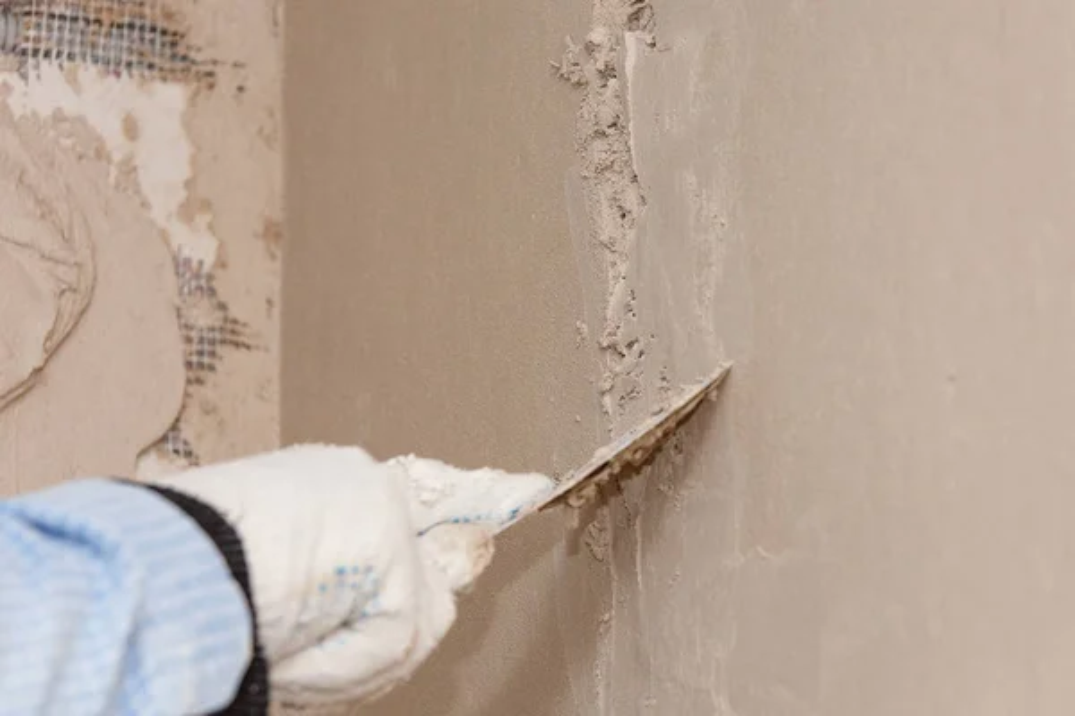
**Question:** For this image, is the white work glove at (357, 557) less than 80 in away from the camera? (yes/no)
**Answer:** Yes

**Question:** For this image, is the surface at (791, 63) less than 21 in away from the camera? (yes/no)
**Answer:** No

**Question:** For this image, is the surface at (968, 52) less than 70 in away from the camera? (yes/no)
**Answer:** Yes

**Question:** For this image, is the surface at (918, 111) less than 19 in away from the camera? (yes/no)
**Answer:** No

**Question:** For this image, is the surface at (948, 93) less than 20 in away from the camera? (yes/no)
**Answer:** No

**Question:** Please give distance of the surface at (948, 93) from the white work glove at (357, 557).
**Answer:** Around 0.325 m

